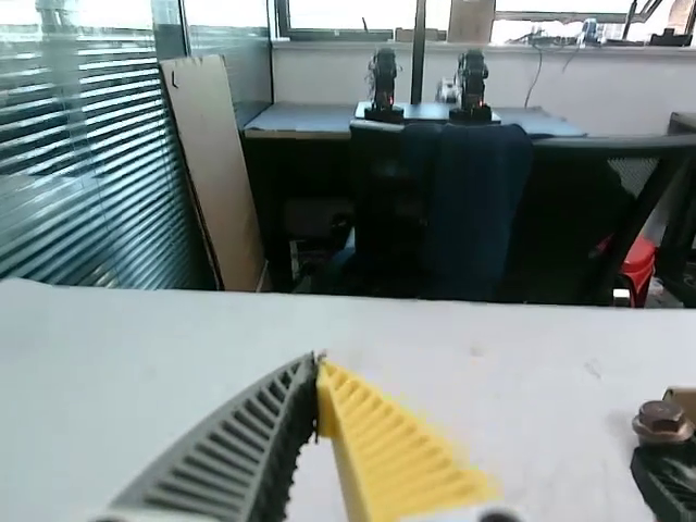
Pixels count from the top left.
Q: which is deeper the chair near (467, 208) or the leaning board near (213, 163)
Reply in plain English.
A: Farther: the leaning board
Q: Depth to pixel (61, 408), please. Reply in plain English.
A: 0.431 m.
Q: Pixel (612, 285) is it farther from camera than pixel (195, 163)?
A: no
Q: Give me the range from the camera to pixel (350, 53). Reply in plain English.
A: That's 2.003 m.
Q: Say the depth of pixel (339, 26). Reply in plain English.
A: Depth: 2.023 m.
Q: What is the distance between the leaning board near (213, 163) and pixel (339, 26), measured point to point? Reply in plain English.
A: I'd say 1.130 m.
